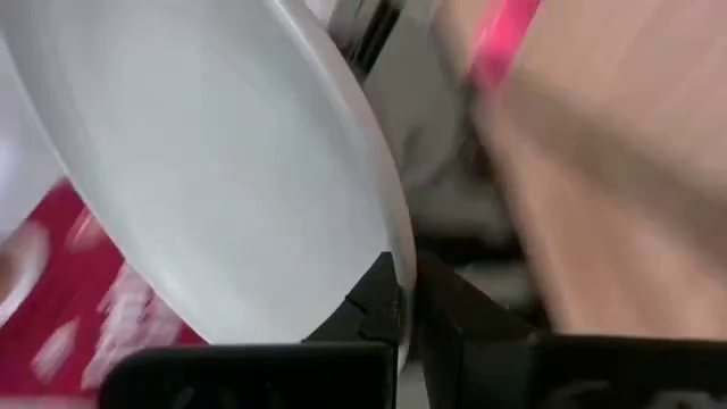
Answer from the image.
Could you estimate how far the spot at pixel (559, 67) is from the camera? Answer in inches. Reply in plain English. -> The spot at pixel (559, 67) lies at roughly 8.8 inches from the camera.
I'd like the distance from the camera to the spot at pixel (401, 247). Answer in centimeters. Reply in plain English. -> Along the camera's viewing axis, the spot at pixel (401, 247) is 8.2 centimeters out.
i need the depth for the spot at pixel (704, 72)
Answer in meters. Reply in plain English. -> The spot at pixel (704, 72) has a depth from the camera of 0.159 meters.
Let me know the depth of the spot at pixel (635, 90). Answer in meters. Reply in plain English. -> From where the picture was taken, the spot at pixel (635, 90) is about 0.184 meters away.
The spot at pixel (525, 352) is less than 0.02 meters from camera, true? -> no
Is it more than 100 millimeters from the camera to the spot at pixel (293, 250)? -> yes
